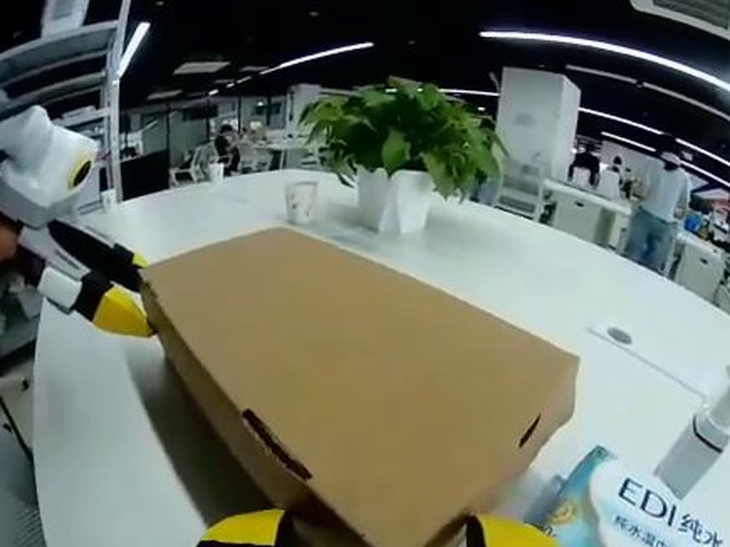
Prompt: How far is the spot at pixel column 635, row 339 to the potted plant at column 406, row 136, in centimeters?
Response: 47.9

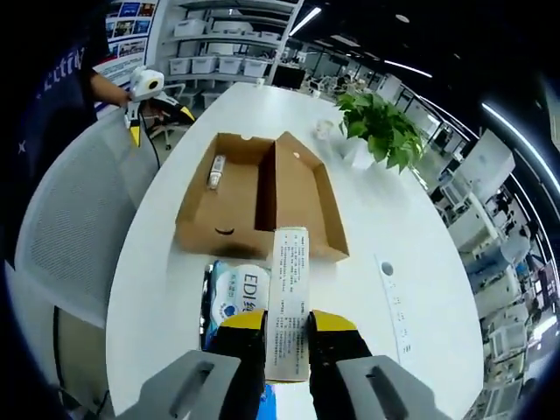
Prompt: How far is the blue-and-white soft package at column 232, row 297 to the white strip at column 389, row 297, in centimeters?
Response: 34.7

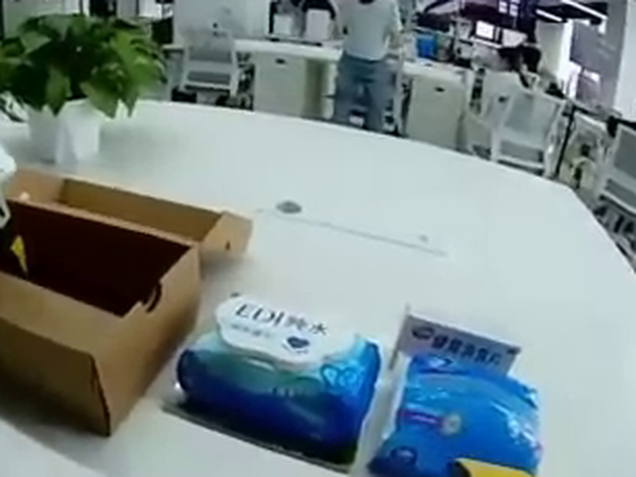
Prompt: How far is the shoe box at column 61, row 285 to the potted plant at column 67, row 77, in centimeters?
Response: 39.9

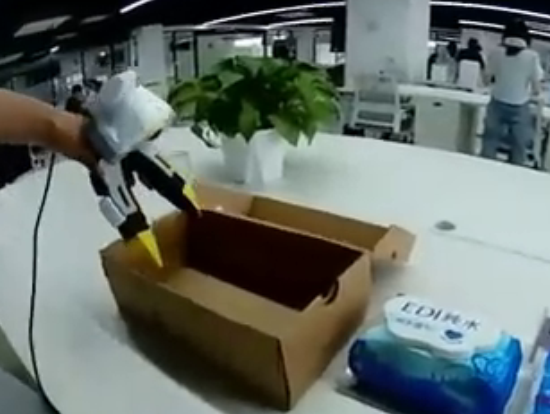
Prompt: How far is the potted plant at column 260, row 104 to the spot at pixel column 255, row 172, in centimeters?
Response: 16.6

